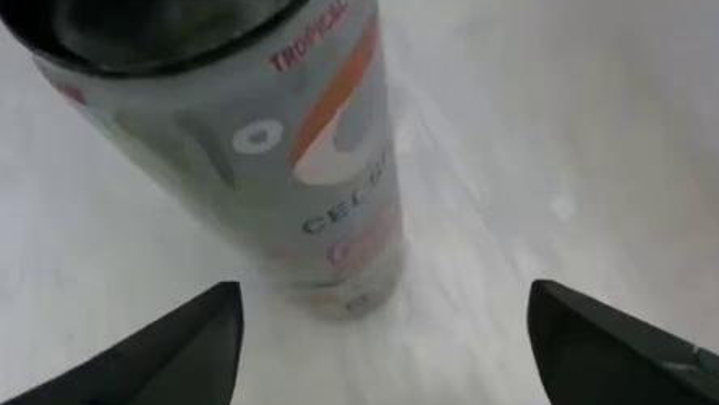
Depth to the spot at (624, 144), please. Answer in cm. 21.9 cm
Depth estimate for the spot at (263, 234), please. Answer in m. 0.115 m
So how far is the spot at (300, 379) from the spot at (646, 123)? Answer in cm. 17.4 cm
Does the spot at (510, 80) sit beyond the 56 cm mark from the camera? no
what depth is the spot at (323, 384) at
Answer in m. 0.194 m
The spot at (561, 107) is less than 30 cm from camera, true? yes
